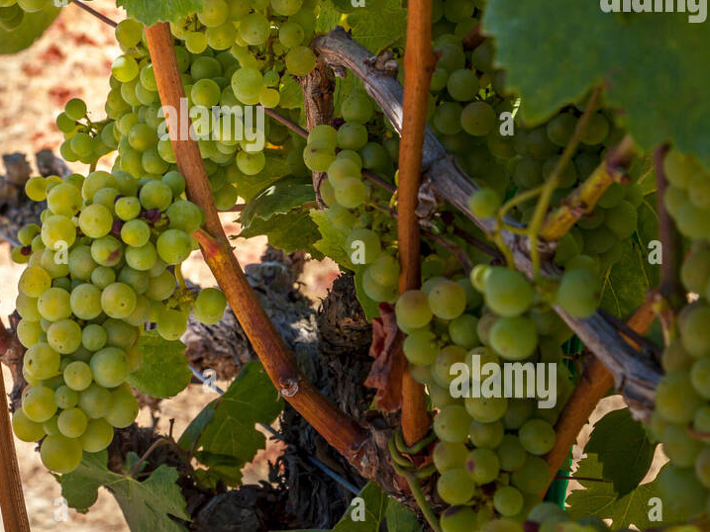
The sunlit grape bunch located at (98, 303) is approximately 3 inches in width.
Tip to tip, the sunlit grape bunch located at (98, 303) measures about 4 inches.
